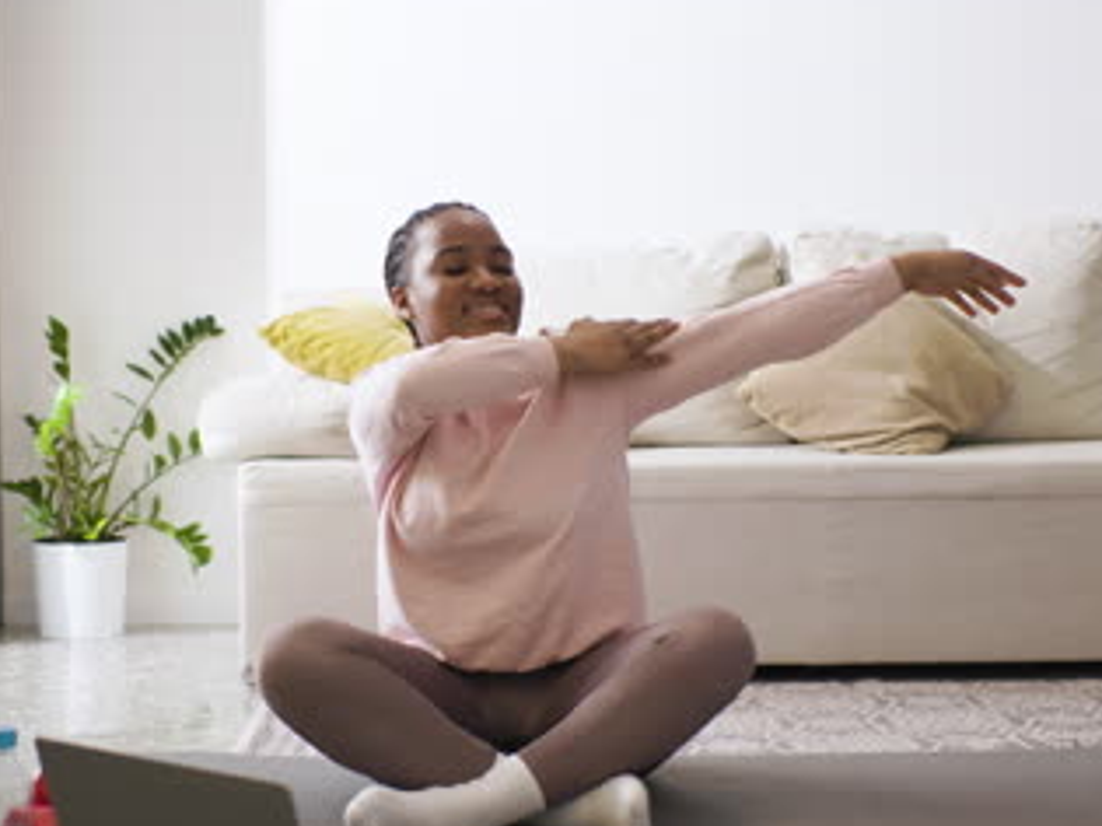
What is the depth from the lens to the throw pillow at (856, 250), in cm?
404.3
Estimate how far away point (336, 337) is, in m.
3.65
